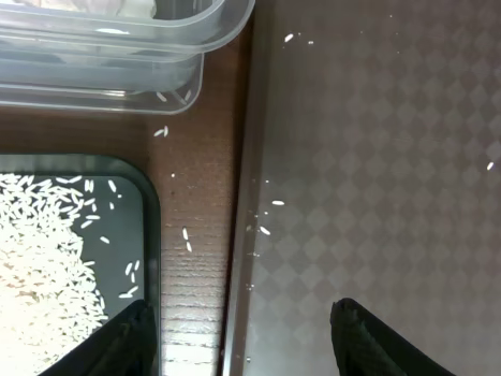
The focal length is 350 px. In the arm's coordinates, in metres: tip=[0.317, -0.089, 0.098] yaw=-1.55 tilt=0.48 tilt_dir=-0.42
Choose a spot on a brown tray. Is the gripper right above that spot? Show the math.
Brown tray: at (410, 161)
Spot straight below the gripper: (198, 247)
Gap right in the picture ≈ 0.136 m
Gap up in the picture ≈ 0.052 m
Picture right, in the arm's axes = (cos(yaw), sin(yaw)) = (cos(-1.55), sin(-1.55)) = (0.021, -1.000)
Picture up, in the arm's axes = (-sin(yaw), cos(yaw)) = (1.000, 0.021)
Move = gap right × picture right + gap up × picture up = 0.136 × (0.021, -1.000) + 0.052 × (1.000, 0.021) = (0.055, -0.135) m
Goal = tip + move = (0.317, -0.089) + (0.055, -0.135) = (0.372, -0.224) m
Length of the move = √(0.055² + (-0.135)²) = 0.146 m
Lined up (within 0.02 m)? 0.146 ≥ 0.02, so no
